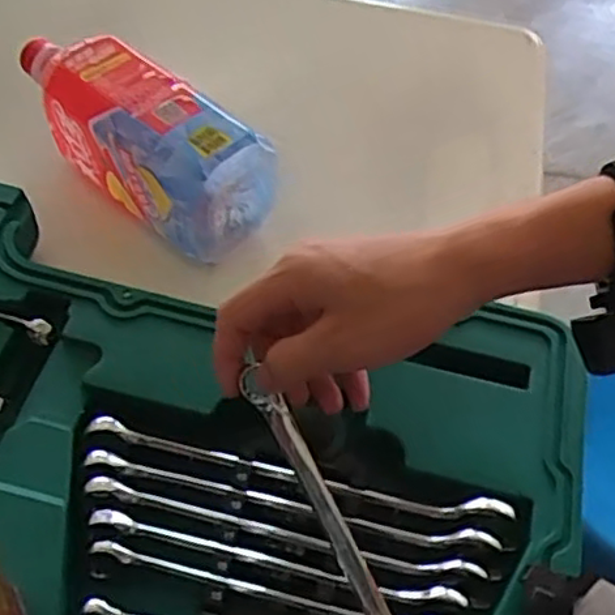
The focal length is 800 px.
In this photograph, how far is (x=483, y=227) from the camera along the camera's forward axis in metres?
0.355

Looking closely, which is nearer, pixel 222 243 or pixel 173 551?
pixel 173 551

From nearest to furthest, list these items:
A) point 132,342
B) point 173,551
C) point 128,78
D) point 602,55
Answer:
point 173,551, point 132,342, point 128,78, point 602,55

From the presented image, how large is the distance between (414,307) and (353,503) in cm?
13.1

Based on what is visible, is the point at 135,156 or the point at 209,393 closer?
the point at 209,393

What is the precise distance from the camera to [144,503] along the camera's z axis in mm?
423

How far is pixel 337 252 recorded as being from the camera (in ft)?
1.211

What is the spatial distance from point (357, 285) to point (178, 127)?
8.20 inches

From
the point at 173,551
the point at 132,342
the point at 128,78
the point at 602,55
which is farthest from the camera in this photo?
the point at 602,55

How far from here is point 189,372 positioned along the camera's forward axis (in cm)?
45.5

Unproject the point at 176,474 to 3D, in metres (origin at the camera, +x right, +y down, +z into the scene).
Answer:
(-0.071, 0.091, 0.435)

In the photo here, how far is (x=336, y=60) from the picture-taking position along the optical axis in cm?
83.1

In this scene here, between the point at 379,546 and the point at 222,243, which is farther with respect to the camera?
the point at 222,243

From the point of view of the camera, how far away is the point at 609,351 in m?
0.376

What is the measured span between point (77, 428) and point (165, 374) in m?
0.055

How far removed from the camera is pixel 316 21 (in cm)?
78.7

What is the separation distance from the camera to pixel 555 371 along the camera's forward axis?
1.549 ft

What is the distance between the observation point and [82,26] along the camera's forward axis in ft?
2.689

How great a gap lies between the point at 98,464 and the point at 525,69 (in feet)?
1.665

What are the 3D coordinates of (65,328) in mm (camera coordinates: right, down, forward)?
(-142, 12, 471)

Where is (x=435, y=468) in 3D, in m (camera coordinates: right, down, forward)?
(0.070, 0.088, 0.435)

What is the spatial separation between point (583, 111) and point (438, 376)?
4.823 ft

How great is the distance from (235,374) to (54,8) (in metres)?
0.556
